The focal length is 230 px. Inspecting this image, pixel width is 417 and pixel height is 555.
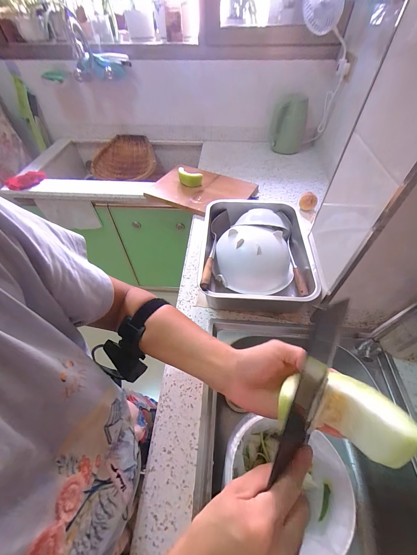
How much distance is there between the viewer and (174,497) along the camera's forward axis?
15.58 inches

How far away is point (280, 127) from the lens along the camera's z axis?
113.1 cm

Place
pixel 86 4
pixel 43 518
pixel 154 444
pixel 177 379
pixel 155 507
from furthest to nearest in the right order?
pixel 86 4, pixel 177 379, pixel 154 444, pixel 155 507, pixel 43 518

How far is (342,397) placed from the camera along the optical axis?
22.5 cm

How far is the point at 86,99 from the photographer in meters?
1.14

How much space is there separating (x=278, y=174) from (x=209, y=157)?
436 mm

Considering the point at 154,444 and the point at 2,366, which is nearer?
the point at 2,366

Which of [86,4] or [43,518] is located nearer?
[43,518]

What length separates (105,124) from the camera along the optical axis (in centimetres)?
122.7

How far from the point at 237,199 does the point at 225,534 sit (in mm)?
746

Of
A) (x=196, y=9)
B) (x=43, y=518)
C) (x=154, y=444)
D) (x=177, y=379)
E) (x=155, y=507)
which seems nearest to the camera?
(x=43, y=518)

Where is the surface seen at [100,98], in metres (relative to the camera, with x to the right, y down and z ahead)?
(-0.526, -0.873, 1.139)

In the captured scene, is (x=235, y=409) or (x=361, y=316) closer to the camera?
(x=361, y=316)

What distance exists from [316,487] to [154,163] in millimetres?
1404

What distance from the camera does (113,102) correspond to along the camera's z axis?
1.15 m

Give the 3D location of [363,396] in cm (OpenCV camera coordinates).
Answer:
(14.8, 11.3, 22.3)

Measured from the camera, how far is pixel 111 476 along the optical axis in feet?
1.00

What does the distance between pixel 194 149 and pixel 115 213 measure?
573 mm

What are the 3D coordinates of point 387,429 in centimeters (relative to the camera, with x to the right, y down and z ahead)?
(15.2, 12.9, 19.8)

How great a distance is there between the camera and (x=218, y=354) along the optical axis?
0.918 feet

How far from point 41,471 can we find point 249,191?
3.078ft

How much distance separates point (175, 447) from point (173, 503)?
7.7 centimetres

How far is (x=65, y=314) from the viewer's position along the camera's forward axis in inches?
10.62
